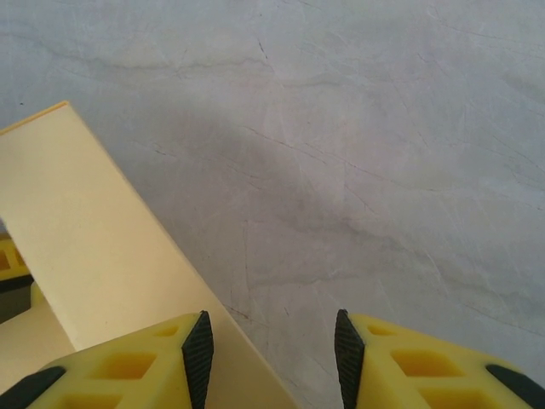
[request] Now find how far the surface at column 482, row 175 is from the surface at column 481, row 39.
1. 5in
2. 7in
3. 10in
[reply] 1. 5in
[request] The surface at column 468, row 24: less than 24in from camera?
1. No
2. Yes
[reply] 2. Yes
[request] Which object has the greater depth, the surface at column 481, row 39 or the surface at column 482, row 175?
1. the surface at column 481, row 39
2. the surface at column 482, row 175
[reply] 1. the surface at column 481, row 39
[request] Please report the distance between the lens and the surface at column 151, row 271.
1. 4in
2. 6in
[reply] 1. 4in
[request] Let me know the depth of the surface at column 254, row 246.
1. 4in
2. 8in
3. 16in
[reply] 2. 8in
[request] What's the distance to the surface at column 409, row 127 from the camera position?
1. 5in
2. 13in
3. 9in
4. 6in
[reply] 3. 9in
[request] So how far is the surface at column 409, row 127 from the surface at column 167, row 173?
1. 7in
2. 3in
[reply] 1. 7in
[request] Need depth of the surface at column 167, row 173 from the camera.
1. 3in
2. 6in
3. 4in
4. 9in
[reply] 4. 9in
